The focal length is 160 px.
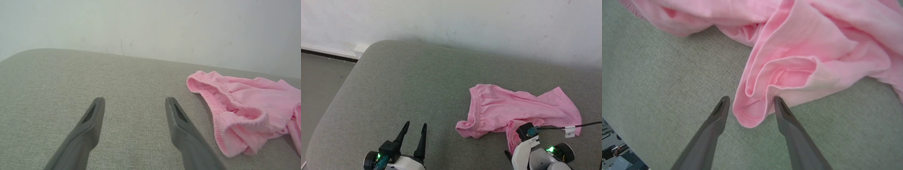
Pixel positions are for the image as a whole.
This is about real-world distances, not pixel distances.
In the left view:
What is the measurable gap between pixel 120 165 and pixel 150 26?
47.0 cm

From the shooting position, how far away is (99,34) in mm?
554

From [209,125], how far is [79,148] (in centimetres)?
21.8

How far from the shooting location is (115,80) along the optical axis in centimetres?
30.9

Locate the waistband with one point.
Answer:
[223, 118]

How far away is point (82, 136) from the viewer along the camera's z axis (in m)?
0.071

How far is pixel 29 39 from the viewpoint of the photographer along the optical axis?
1.829 ft

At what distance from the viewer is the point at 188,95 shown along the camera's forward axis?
29.8cm

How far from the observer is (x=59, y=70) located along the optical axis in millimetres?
317

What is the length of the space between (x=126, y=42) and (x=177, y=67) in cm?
25.2

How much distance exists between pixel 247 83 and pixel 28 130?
0.359m

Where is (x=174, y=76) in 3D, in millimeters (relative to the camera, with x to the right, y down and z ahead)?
(54, -19, 359)

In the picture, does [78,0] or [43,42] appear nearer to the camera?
[78,0]

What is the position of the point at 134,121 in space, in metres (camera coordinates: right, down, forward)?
(-0.024, 0.052, 0.226)

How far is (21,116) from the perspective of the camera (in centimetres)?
20.7

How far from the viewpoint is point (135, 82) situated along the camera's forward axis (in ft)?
1.023

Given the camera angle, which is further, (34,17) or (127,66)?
(34,17)

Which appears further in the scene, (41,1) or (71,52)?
(41,1)
